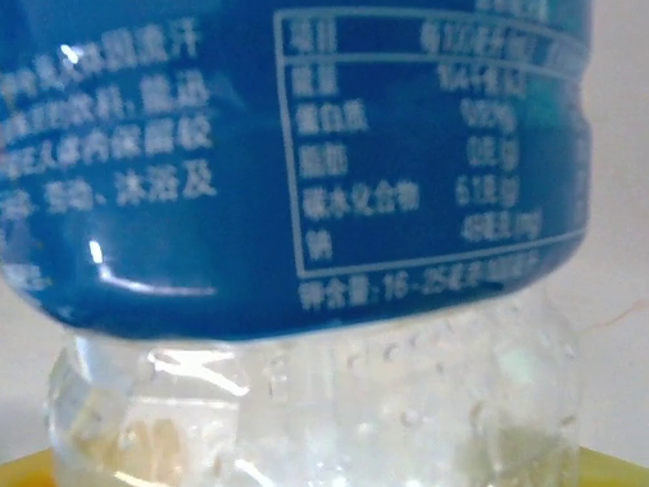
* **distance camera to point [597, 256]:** 23.6cm.
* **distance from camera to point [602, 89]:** 25.1cm.
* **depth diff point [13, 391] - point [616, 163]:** 17.9cm.
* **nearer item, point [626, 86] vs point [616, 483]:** Point [616, 483].
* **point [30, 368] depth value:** 41.4cm.
